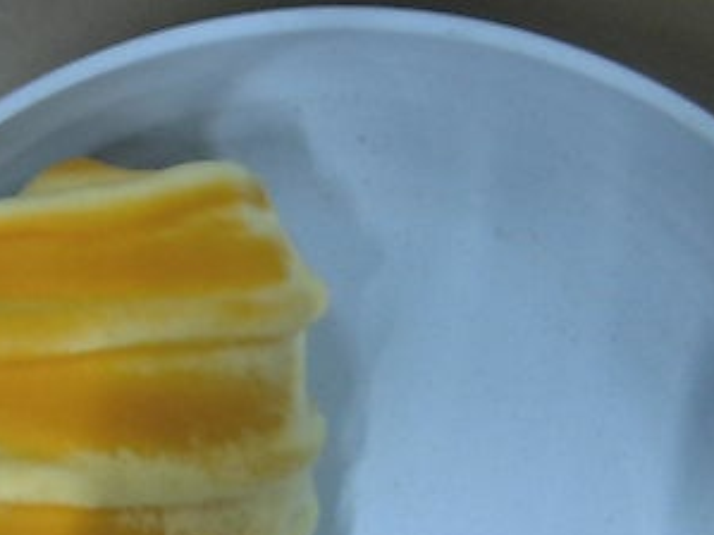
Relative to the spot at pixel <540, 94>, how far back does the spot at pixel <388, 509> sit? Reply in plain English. The spot at pixel <388, 509> is farther by 28 mm.
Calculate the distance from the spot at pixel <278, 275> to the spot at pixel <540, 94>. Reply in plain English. Somewhere around 52 mm.
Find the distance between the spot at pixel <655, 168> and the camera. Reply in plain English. The spot at pixel <655, 168> sits about 194 mm away.
